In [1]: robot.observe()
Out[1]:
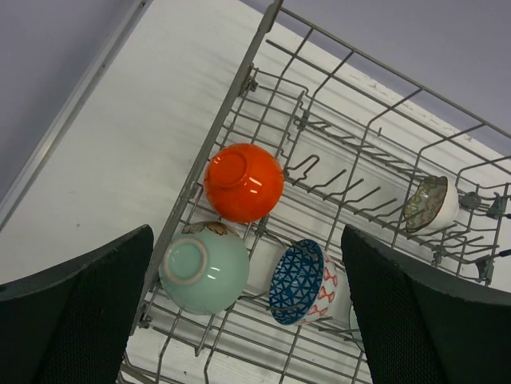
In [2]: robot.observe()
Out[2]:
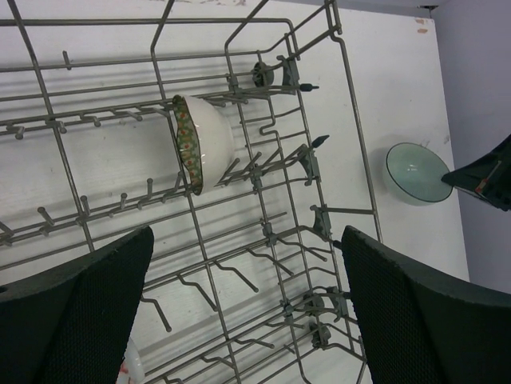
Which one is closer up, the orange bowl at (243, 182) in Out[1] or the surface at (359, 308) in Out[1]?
The surface at (359, 308) in Out[1].
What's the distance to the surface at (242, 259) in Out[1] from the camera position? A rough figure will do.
39cm.
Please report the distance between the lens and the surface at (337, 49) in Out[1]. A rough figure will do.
55cm.
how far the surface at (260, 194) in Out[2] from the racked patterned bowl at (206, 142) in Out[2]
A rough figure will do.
15cm.
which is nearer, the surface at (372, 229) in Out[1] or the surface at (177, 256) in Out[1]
The surface at (177, 256) in Out[1].
